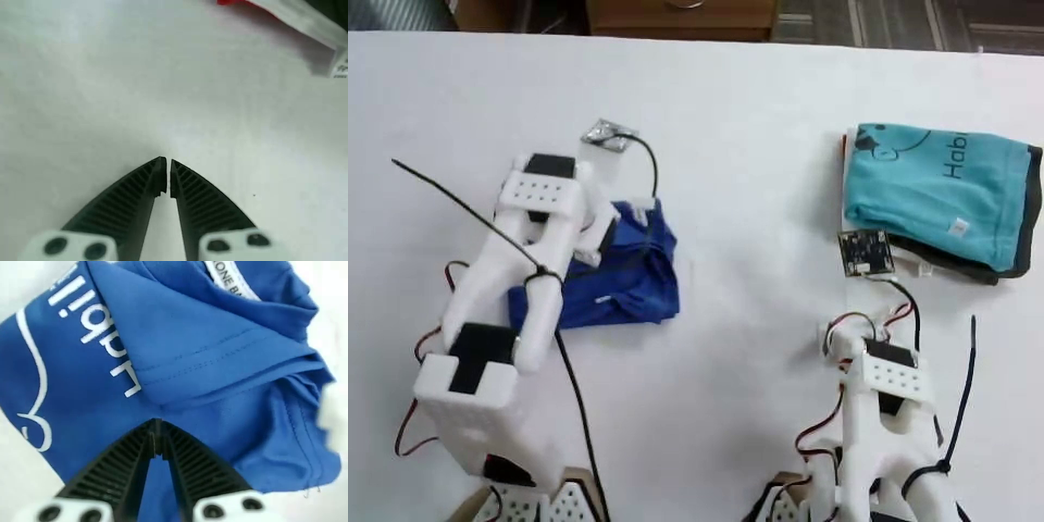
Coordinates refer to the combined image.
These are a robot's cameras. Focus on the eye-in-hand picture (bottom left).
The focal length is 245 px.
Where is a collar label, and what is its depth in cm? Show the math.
Position in the image: (231, 280)
Edge pixels: (221, 288), (241, 274)
Size in the image = sqrt((241 - 221)^2 + (288 - 274)^2) = 24 px
Real size: about 1.0 cm
Distance from the camera = focal length * real size / size in the image = 245 * 1.0 / 24 = 10.2 cm
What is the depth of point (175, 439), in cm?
10.9
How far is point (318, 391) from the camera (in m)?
0.14
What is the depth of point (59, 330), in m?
0.12
